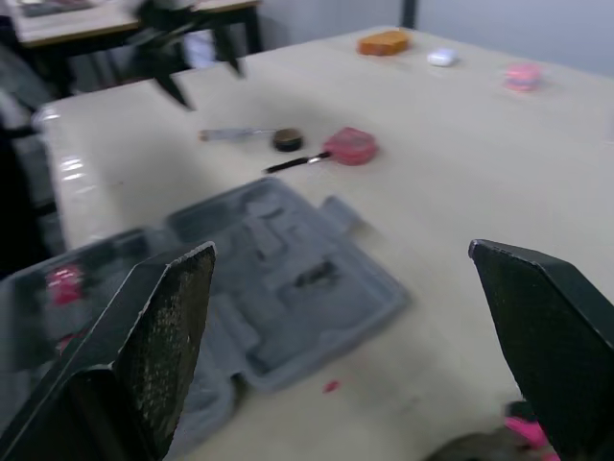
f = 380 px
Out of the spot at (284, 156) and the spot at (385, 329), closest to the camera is the spot at (385, 329).
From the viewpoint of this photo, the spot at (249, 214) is 0.34 m away.
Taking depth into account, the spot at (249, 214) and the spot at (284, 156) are 0.12 m apart.
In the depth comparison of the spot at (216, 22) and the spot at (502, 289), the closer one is the spot at (502, 289).
